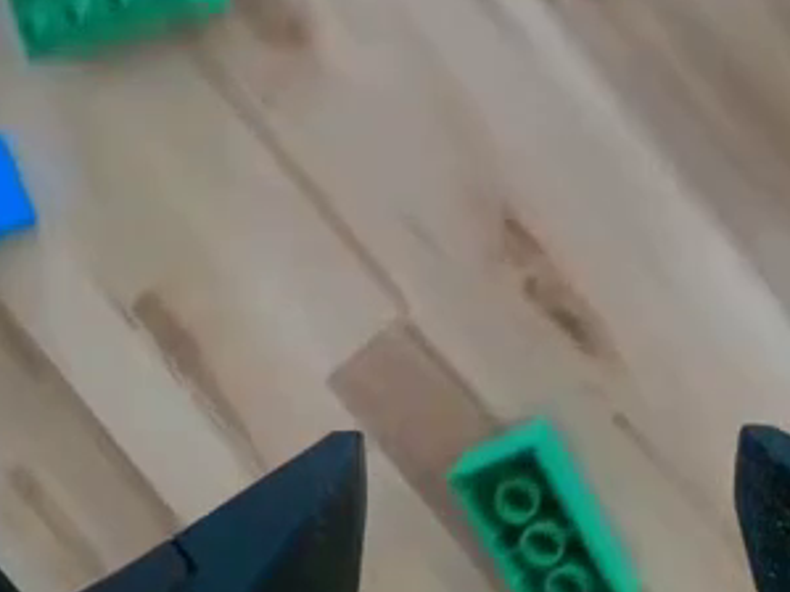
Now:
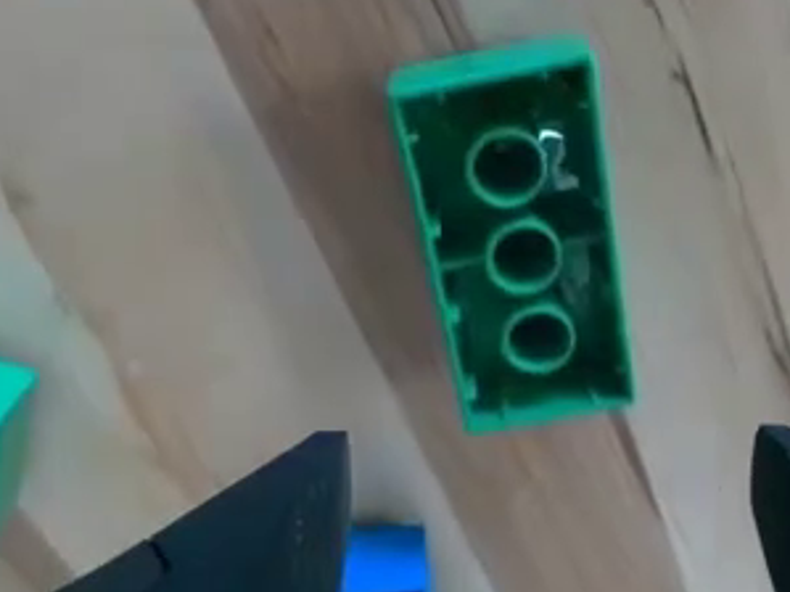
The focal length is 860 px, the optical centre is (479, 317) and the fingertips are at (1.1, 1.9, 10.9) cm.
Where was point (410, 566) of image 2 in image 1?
out of view
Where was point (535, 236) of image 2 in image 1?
[546, 531]
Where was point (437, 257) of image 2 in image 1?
[499, 549]
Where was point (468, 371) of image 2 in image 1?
out of view
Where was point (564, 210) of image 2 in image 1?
[556, 515]
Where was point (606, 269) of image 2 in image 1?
[587, 544]
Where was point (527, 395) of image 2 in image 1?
out of view
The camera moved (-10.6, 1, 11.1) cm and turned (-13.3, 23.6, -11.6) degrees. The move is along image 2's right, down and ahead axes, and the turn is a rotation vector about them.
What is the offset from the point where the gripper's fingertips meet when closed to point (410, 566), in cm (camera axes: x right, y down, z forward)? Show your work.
Same point in image 1: out of view, so can't triangulate
Depth ≈ 18.0 cm
Right of the camera = (x − centre x) × depth ÷ focal length = (410 − 479) × 18.0 ÷ 860 = -1.4 cm
Down from the camera = (y − centre y) × depth ÷ focal length = (566 − 317) × 18.0 ÷ 860 = 5.2 cm
From the fingertips = (right, down, depth) − fingertips = (-1.4, 5.2, 18.0) − (1.1, 1.9, 10.9) = (-2.5, 3.3, 7.1) cm
Would closing now pinch that exact spot? no
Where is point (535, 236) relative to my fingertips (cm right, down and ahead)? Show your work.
Same point in image 1: (546, 531)
Lens distortion: small
Without the rotation = (546, 531) rotated by (13.3, -23.6, 11.6) degrees = (158, 304)
Shift in x = 158 − 535 = -377 px
Pixels from centre = 158 − 479 = -321 px
Depth = (focal length × move right − pixels from centre × move ahead) ÷ shift = (860 × (-10.6) − (-321) × 11.1) ÷ (-377) = (-9116 − (-3563.1)) ÷ (-377) = -5552.9 ÷ (-377) = 14.7 cm
Right of the camera = (x − centre x) × depth ÷ focal length = (535 − 479) × 14.7 ÷ 860 = 1.0 cm
Down from the camera = (y − centre y) × depth ÷ focal length = (236 − 317) × 14.7 ÷ 860 = -1.4 cm
From the fingertips = (right, down, depth) − fingertips = (1.0, -1.4, 14.7) − (1.1, 1.9, 10.9) = (-0.1, -3.3, 3.8) cm
Would closing now pinch that exact spot? no
